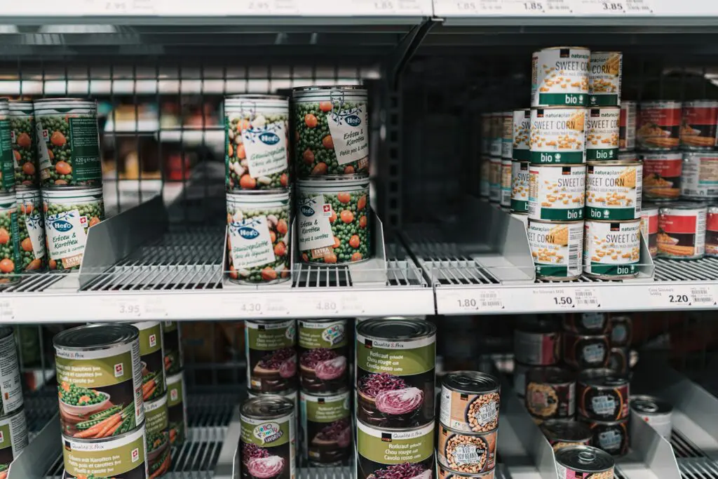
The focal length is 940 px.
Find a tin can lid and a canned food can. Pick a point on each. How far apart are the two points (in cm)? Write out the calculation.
Tin can lid: at (95, 336), depth ~ 114.3 cm
Canned food can: at (102, 382), depth ~ 107.8 cm
Gap in the image plane ~ 5.3 cm
Depth gap = 114.3 - 107.8 = 6.5 cm
Distance = sqrt(gap in the image plane**2 + depth gap**2) = sqrt(5.3**2 + 6.5**2) = 8.4 cm
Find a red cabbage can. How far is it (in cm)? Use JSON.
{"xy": [395, 371], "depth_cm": 110.1}
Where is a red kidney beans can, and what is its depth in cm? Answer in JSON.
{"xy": [602, 395], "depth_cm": 126.6}
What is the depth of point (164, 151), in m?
1.447
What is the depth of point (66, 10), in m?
0.989
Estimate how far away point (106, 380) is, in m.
1.079
